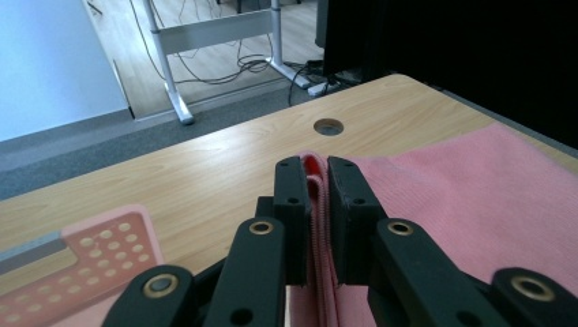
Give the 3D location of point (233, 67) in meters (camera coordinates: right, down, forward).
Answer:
(-0.406, -0.707, 2.171)

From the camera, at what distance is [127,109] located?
1.63 m

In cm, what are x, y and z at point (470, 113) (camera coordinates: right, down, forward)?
(31.2, -8.6, 50.4)

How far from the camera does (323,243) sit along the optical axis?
0.304 ft

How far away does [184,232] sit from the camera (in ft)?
1.10

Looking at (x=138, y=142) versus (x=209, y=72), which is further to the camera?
(x=209, y=72)

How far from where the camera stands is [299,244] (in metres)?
0.08

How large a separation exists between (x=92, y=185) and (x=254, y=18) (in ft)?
5.63

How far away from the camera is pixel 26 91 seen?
1352 millimetres

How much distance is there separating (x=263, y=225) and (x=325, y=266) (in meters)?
0.03

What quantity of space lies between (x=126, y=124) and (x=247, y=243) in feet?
5.89

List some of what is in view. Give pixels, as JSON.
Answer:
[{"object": "cloth", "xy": [477, 198]}]

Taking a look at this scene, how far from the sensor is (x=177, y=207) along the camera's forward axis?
0.36 meters

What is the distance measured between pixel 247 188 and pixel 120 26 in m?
3.37

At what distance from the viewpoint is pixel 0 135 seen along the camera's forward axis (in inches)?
55.05

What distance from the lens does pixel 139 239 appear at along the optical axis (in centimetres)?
27.1

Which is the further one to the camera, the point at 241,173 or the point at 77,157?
the point at 77,157
